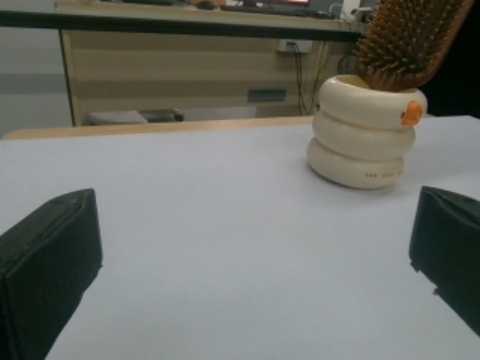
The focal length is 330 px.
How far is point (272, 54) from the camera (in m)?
1.538
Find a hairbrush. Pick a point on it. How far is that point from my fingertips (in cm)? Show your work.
Where the fingertips would meet: pixel (248, 201), depth ≈ 11.4 cm
Hairbrush: pixel (413, 27), depth ≈ 30.8 cm
Ahead = object depth − fingertip depth = 30.8 − 11.4 = 19.4 cm
Right of the fingertips ≈ 17.4 cm
Down from the fingertips ≈ -15.3 cm
Straight-line distance = √(ahead² + right² + down²) = √(19.4² + 17.4² + (-15.3)²) = 30.2 cm
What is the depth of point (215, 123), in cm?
54.1
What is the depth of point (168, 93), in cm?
146.7
